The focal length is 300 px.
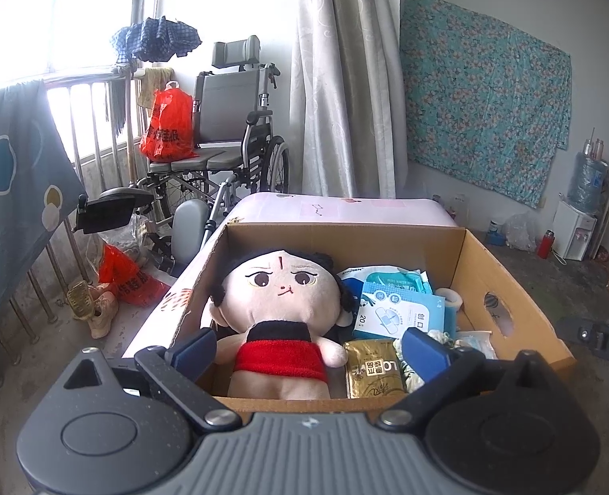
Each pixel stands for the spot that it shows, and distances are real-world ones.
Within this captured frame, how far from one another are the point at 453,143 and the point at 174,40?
1.797 meters

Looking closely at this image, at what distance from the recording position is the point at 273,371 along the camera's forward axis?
296mm

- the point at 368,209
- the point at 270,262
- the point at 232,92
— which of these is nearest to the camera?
the point at 270,262

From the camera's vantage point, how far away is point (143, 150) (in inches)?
55.62

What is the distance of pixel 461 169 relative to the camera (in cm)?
174.7

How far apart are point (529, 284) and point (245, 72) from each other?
219.3cm

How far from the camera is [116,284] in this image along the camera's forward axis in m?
1.029

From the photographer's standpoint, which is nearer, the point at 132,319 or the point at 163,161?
the point at 132,319

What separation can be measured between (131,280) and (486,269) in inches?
46.58

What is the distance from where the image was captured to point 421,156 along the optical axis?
5.933 feet

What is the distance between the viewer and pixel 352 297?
39.0cm

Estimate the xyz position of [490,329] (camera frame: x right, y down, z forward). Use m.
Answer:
(0.267, 0.117, 0.357)

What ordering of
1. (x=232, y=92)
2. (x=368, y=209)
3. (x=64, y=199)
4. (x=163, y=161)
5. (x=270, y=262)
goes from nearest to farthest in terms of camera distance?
(x=270, y=262), (x=368, y=209), (x=64, y=199), (x=163, y=161), (x=232, y=92)

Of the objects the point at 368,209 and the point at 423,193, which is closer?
the point at 368,209

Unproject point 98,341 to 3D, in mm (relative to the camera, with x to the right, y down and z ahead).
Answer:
(-810, 360, 923)

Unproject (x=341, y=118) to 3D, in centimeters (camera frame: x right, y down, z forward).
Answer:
(14.2, -50.7, 109.1)

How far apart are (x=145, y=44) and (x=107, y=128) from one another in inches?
34.63

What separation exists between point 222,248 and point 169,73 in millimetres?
2574

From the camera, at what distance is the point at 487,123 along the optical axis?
4.993 feet

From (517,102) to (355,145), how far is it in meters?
1.256

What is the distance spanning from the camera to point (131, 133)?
195.8 cm

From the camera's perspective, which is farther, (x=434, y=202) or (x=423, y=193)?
(x=423, y=193)

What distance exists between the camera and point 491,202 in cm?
178.6
